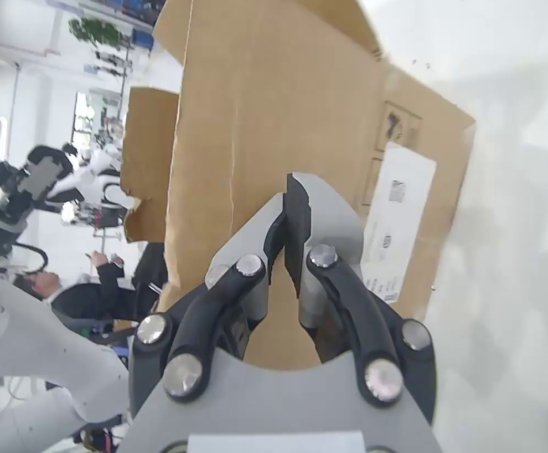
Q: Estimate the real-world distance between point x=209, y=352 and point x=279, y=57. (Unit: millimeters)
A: About 122 mm.
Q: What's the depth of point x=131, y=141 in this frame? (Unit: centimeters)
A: About 37.3 cm.
